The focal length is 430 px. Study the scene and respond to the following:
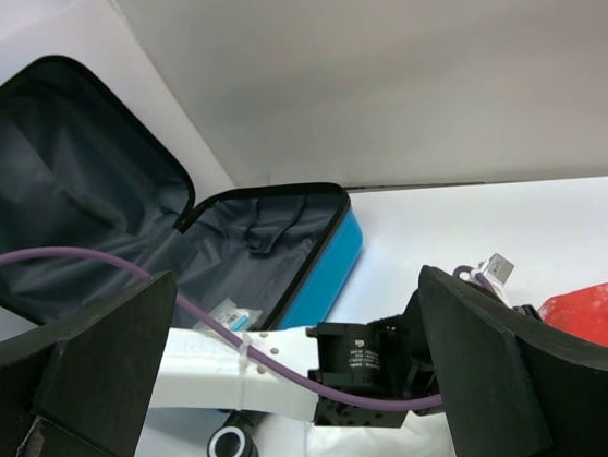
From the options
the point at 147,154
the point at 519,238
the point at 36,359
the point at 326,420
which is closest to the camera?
the point at 36,359

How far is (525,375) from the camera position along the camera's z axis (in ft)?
0.25

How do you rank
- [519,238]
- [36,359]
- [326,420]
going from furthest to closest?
[519,238] → [326,420] → [36,359]

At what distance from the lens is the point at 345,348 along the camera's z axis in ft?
1.18

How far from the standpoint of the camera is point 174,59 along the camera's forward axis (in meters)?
0.96

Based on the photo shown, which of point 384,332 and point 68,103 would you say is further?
point 68,103

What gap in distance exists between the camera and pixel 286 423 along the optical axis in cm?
57.2

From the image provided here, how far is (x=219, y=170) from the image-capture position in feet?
3.69

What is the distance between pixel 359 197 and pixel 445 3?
1.336ft

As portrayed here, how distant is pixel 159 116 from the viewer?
39.12 inches

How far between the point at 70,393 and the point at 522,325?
0.308 ft

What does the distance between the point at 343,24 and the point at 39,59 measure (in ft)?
1.75

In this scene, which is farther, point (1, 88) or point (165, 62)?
point (165, 62)

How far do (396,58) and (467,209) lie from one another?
0.29m

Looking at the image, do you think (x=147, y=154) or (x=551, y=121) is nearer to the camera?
(x=551, y=121)

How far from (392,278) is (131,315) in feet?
1.99

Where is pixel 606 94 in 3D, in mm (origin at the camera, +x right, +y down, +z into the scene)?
(439, -195, 607)

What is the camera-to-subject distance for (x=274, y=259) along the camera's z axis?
84.9cm

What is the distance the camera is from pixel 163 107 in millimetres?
1004

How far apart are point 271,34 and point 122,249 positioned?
1.743 ft

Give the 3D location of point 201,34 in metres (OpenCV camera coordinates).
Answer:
(-0.211, -0.399, 0.878)

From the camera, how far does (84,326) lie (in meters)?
0.09

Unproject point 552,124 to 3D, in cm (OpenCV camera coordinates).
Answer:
(39.7, -16.5, 67.2)
